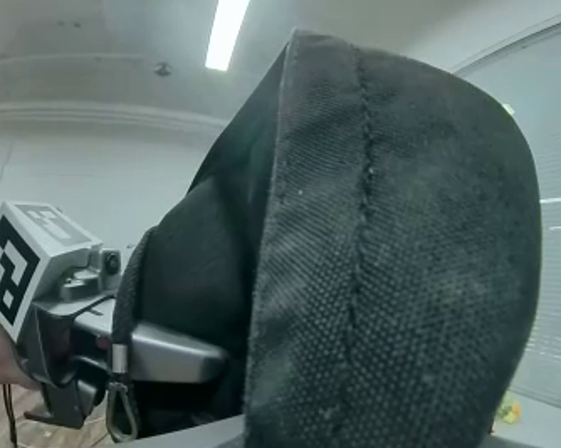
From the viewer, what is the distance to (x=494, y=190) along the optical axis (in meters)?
0.052

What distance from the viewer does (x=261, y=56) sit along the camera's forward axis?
104.81 inches

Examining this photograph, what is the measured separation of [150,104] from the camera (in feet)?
9.124

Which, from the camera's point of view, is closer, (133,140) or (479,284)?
(479,284)

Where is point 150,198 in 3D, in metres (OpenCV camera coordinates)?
(-1.501, -0.324, 2.916)

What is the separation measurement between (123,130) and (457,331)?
3.586 m

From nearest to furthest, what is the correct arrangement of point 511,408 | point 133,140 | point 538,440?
point 538,440 < point 511,408 < point 133,140

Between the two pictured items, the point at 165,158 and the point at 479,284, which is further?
the point at 165,158

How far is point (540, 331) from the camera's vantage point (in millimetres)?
590

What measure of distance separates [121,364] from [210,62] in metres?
2.434

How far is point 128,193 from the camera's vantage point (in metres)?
2.838

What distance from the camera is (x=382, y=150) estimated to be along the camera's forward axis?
6.2cm

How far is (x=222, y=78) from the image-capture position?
263.9cm

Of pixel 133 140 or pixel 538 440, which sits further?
pixel 133 140

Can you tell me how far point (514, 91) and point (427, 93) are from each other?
141.6 centimetres

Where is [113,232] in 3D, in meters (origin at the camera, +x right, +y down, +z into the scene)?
(-1.893, 0.029, 2.735)

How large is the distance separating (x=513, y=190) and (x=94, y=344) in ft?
0.687

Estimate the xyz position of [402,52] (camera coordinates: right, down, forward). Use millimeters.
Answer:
(828, -1315, 1641)

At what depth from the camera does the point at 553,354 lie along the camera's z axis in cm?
51.0

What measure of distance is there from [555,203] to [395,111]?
1.149 metres

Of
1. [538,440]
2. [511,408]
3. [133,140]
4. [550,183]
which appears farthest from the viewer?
[133,140]

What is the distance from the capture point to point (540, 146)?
72.7 centimetres

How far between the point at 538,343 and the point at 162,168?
352.9 centimetres
